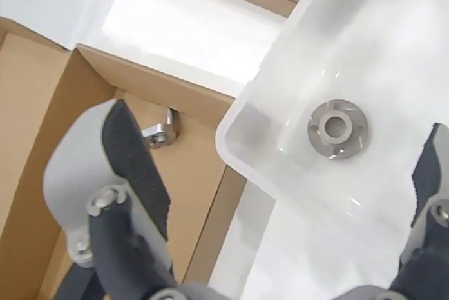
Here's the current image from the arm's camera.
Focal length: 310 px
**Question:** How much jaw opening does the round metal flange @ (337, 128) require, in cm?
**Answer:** 5.4 centimetres.

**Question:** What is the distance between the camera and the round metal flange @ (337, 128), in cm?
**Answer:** 27.0 centimetres.

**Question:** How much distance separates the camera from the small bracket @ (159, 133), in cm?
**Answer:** 32.2 centimetres.

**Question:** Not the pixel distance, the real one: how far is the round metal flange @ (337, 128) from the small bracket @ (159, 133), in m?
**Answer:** 0.182 metres.

